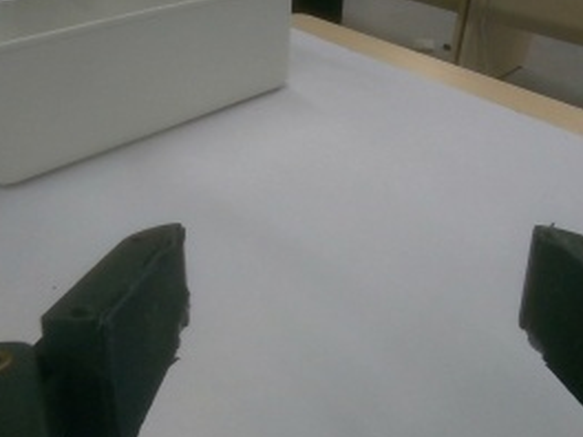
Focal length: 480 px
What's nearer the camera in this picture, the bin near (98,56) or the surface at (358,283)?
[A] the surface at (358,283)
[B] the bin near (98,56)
[A] the surface at (358,283)
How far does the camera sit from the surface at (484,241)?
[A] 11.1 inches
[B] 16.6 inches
[A] 11.1 inches
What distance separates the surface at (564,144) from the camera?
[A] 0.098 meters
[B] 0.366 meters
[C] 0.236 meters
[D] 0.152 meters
[B] 0.366 meters
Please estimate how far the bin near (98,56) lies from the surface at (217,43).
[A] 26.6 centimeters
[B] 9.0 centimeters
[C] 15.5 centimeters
[B] 9.0 centimeters
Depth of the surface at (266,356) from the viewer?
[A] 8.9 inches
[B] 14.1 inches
[A] 8.9 inches
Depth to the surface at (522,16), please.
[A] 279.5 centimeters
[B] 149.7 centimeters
[B] 149.7 centimeters
